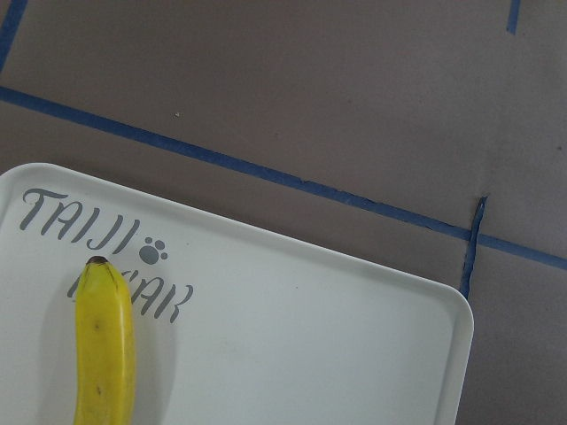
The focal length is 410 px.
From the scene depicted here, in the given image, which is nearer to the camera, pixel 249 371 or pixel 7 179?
pixel 7 179

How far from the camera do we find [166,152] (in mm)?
311

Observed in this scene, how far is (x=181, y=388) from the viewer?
29.6cm

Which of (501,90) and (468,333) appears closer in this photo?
(468,333)

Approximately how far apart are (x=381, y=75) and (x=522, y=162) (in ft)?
0.527

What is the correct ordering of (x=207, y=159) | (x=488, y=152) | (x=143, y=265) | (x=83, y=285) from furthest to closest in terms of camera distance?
(x=488, y=152) > (x=207, y=159) > (x=143, y=265) > (x=83, y=285)

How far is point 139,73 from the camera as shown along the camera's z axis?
311 mm

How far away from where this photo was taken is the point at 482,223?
37.4 centimetres

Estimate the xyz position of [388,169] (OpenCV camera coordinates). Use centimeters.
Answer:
(9.0, -3.9, 35.5)

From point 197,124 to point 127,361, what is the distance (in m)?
0.176

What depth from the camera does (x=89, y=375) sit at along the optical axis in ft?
0.828

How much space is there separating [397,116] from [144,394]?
11.77 inches

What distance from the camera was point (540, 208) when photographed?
39.1 cm

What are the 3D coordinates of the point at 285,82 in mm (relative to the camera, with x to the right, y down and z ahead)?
(1, -109, 339)

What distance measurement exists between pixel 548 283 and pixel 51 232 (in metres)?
0.425

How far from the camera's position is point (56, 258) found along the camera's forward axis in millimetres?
284

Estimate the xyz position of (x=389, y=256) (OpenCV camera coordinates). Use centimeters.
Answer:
(8.9, 3.5, 34.8)

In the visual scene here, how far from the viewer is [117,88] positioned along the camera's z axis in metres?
0.306

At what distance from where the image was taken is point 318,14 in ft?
1.153

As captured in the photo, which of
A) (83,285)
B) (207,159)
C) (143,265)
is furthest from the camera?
(207,159)

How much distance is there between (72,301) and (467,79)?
1.247 feet

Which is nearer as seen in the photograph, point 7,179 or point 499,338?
point 7,179

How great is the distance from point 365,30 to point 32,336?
1.157 ft
